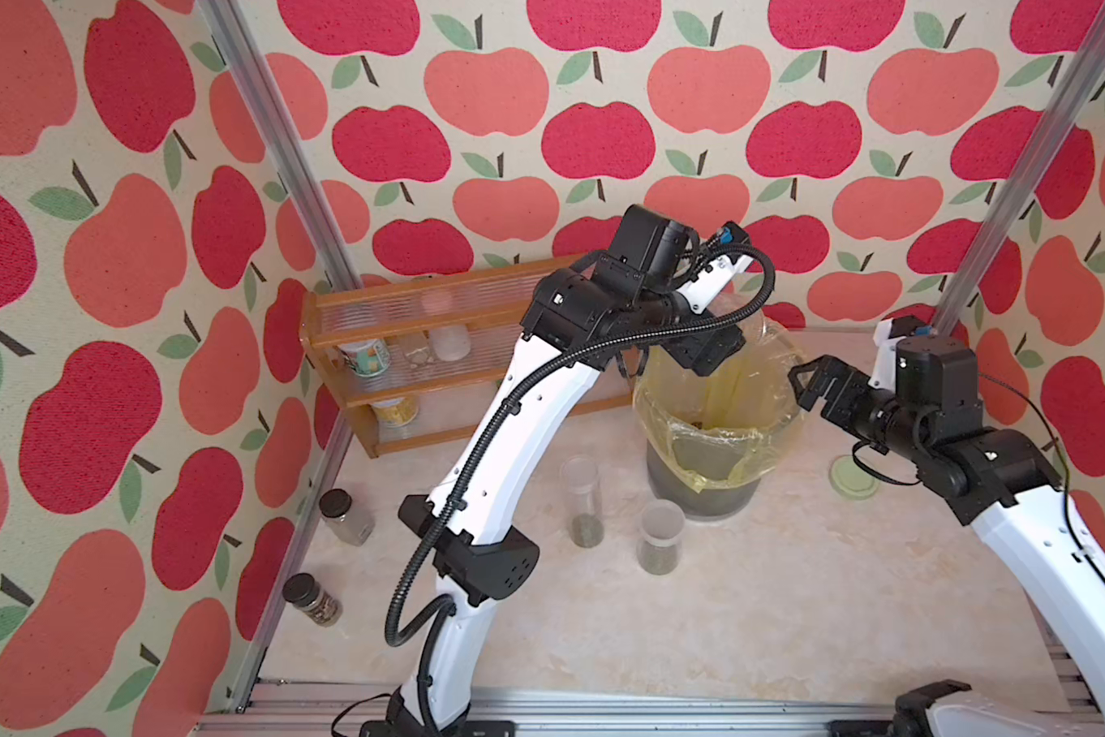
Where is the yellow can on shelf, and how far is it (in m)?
(395, 417), 1.044 m
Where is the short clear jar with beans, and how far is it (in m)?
(661, 538), 0.827 m
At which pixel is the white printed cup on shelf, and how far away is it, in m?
(367, 359), 0.930 m
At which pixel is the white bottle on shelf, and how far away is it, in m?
(449, 339), 0.967 m
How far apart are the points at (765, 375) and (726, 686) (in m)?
0.430
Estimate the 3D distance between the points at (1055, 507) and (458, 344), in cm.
80.3
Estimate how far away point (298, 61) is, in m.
0.865
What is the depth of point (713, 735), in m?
0.787
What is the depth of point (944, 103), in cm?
92.0
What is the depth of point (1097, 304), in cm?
84.0
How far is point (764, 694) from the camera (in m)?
0.797
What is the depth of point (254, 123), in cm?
89.8
